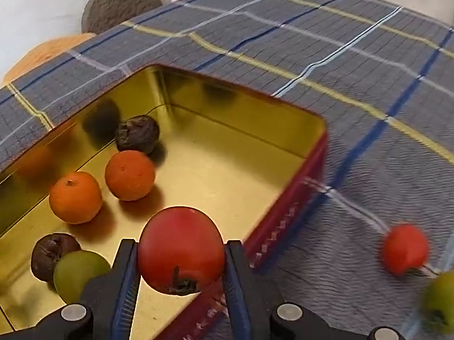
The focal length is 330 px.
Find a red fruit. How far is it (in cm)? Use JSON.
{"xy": [181, 247], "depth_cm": 10.6}
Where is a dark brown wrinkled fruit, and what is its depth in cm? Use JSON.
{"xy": [55, 245], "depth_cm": 20.3}
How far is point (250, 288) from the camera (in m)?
0.086
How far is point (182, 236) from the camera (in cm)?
10.8
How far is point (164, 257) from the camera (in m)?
0.105
